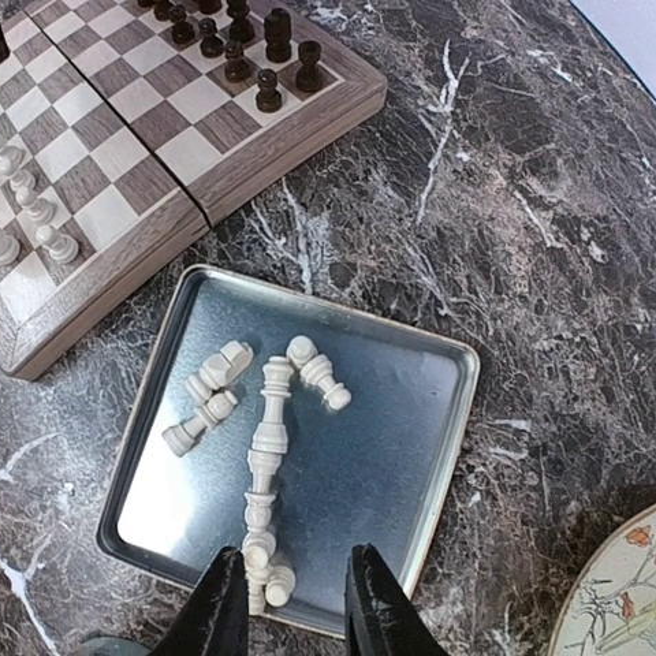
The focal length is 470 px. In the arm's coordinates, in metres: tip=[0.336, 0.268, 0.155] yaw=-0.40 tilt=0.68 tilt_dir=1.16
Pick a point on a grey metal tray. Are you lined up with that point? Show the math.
Grey metal tray: pixel (364, 477)
Spot straight below the gripper: (295, 494)
Error right in the image ≈ 0.036 m
Error up in the image ≈ 0.008 m
Image right, in the arm's axes = (cos(yaw), sin(yaw)) = (cos(-0.40), sin(-0.40)) = (0.921, -0.389)
Image up, in the arm's axes = (-sin(yaw), cos(yaw)) = (0.389, 0.921)
Move = error right × image right + error up × image up = 0.036 × (0.921, -0.389) + 0.008 × (0.389, 0.921) = (0.036, -0.007) m
New position = tip + move = (0.336, 0.268) + (0.036, -0.007) = (0.372, 0.261) m
Length of the move = √(0.036² + (-0.007)²) = 0.037 m
Lined up (within 0.02 m)? 0.037 ≥ 0.02, so no
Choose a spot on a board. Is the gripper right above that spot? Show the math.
Board: pixel (148, 149)
Spot straight below the gripper: (295, 494)
Error right in the image ≈ -0.085 m
Error up in the image ≈ 0.191 m
Image right, in the arm's axes = (cos(yaw), sin(yaw)) = (cos(-0.40), sin(-0.40)) = (0.921, -0.389)
Image up, in the arm's axes = (-sin(yaw), cos(yaw)) = (0.389, 0.921)
Move = error right × image right + error up × image up = -0.085 × (0.921, -0.389) + 0.191 × (0.389, 0.921) = (-0.004, 0.209) m
New position = tip + move = (0.336, 0.268) + (-0.004, 0.209) = (0.332, 0.477) m
Length of the move = √((-0.004)² + 0.209²) = 0.209 m
Lined up (within 0.02 m)? 0.209 ≥ 0.02, so no
